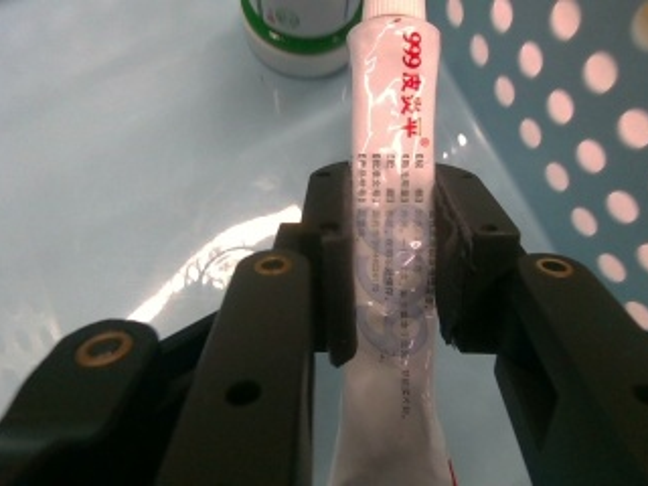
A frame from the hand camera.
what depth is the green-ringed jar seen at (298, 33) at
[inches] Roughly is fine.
I'd estimate 5 in.

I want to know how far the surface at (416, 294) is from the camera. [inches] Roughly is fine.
4 in.

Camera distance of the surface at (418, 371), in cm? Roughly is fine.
Close to 9 cm.

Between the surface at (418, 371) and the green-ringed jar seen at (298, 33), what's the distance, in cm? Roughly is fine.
About 10 cm, straight-line.

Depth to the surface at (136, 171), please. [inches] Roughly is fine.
The depth is 6 in.

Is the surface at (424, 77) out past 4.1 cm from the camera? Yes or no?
yes

